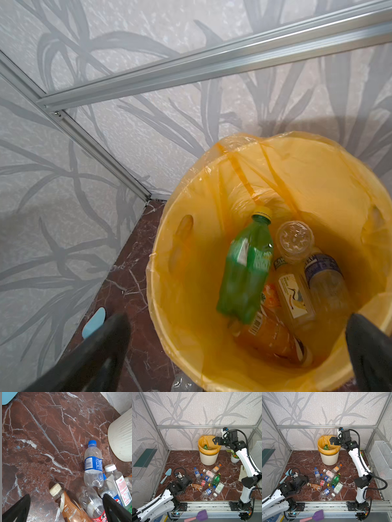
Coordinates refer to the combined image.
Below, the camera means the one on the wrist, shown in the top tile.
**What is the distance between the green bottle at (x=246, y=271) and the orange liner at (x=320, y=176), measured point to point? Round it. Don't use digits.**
Sixteen centimetres.

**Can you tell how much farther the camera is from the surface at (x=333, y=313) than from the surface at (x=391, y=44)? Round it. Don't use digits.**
Ten centimetres.

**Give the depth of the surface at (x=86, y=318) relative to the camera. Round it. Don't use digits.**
Seventy centimetres.

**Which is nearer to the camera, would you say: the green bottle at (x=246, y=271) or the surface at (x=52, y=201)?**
The green bottle at (x=246, y=271).

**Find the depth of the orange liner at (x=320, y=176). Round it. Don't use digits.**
Twenty-eight centimetres.

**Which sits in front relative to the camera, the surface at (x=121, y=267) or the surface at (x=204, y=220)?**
The surface at (x=204, y=220).

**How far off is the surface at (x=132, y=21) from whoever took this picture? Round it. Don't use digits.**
Thirty-six centimetres.

